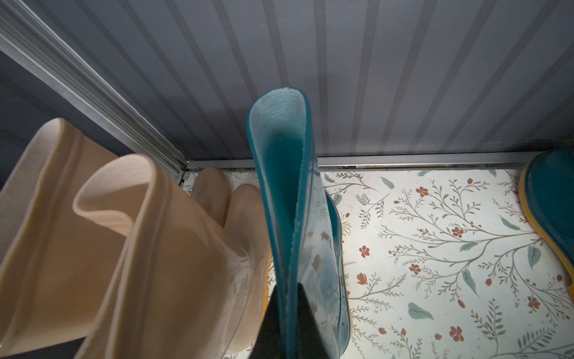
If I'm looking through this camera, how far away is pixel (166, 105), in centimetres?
37.2
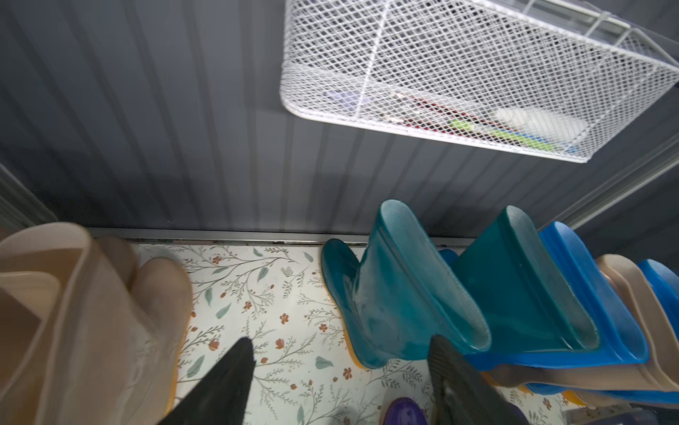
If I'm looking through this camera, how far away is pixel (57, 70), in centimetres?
27.6
